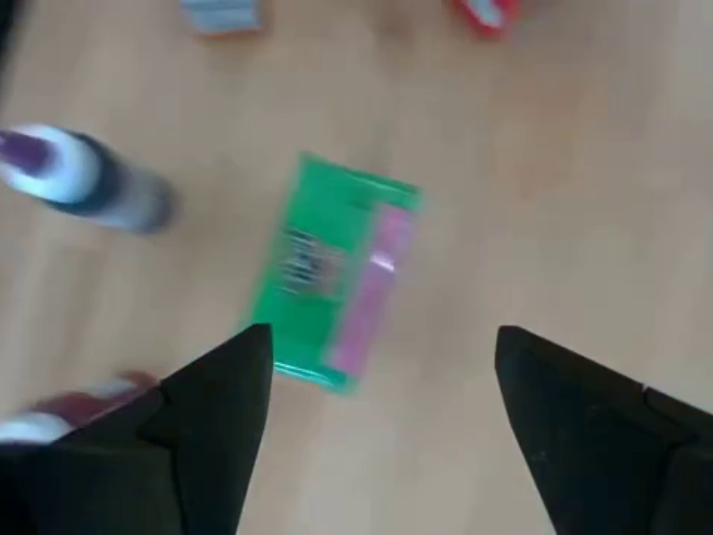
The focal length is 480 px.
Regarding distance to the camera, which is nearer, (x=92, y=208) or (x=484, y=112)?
(x=92, y=208)

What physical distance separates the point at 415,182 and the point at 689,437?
0.226 meters

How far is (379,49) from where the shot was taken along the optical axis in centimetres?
28.0

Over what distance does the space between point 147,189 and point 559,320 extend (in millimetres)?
231

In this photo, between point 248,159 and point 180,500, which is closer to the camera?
point 180,500

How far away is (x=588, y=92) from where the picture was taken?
0.916 feet

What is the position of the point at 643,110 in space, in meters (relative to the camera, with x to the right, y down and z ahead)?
(0.165, -0.090, 0.279)

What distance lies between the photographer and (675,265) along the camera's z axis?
274 millimetres

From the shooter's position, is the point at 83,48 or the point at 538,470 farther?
the point at 83,48

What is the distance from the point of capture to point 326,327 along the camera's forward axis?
14.8 cm

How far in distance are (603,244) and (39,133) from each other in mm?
280

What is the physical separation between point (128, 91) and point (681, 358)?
1.149 ft

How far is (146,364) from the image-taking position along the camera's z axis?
0.269m

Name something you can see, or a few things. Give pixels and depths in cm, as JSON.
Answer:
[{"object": "box", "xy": [339, 275], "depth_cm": 14.8}]

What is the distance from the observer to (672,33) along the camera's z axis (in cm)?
28.1

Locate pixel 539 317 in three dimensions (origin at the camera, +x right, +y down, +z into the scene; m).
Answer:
(0.102, 0.028, 0.272)

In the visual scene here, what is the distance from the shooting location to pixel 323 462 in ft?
0.875

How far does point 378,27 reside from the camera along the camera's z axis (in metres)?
0.280
